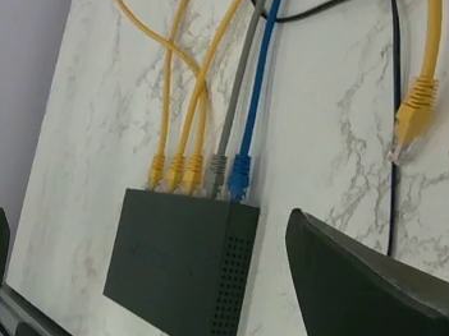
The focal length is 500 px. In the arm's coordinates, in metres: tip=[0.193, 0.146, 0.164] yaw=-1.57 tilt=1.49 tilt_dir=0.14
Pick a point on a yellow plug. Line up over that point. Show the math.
Yellow plug: pixel (195, 173)
Where the gripper would land: (447, 294)
Offset right in the image ≈ -0.154 m
Offset up in the image ≈ 0.130 m
Image right, in the arm's axes = (cos(yaw), sin(yaw)) = (cos(-1.57), sin(-1.57)) = (0.001, -1.000)
Image up, in the arm's axes = (-sin(yaw), cos(yaw)) = (1.000, 0.001)
Move = offset right × image right + offset up × image up = -0.154 × (0.001, -1.000) + 0.130 × (1.000, 0.001) = (0.130, 0.154) m
New position = tip + move = (0.193, 0.146) + (0.130, 0.154) = (0.323, 0.300) m
Length of the move = √(0.130² + 0.154²) = 0.202 m
Already lined up (within 0.02 m)? 0.202 ≥ 0.02, so no
